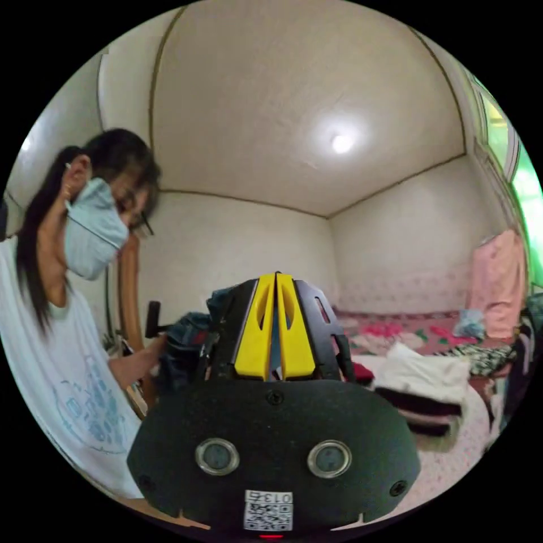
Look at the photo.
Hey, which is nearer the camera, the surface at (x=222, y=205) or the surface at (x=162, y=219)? the surface at (x=162, y=219)
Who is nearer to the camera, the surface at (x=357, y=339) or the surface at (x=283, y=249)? the surface at (x=357, y=339)
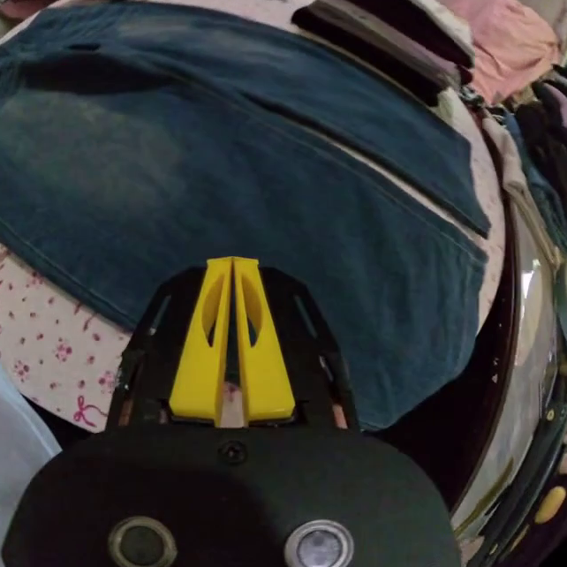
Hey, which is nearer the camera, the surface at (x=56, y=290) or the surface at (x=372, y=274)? the surface at (x=56, y=290)
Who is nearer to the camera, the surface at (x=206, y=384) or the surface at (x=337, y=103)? the surface at (x=206, y=384)
